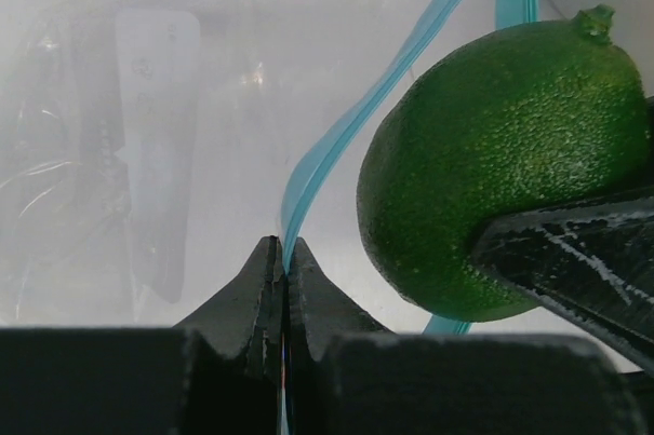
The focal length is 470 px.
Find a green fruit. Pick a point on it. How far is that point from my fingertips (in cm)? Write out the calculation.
Where the fingertips would meet: pixel (287, 249), depth ~ 14.9 cm
Green fruit: pixel (512, 132), depth ~ 10.2 cm
Ahead = object depth - fingertip depth = 10.2 - 14.9 = -4.7 cm
Right of the fingertips ~ 5.0 cm
Down from the fingertips ~ -3.1 cm
Total distance = sqrt(ahead**2 + right**2 + down**2) = sqrt((-4.7)**2 + 5.0**2 + (-3.1)**2) = 7.5 cm
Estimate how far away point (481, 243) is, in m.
0.101
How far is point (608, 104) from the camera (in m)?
0.101
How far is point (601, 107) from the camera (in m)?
0.101
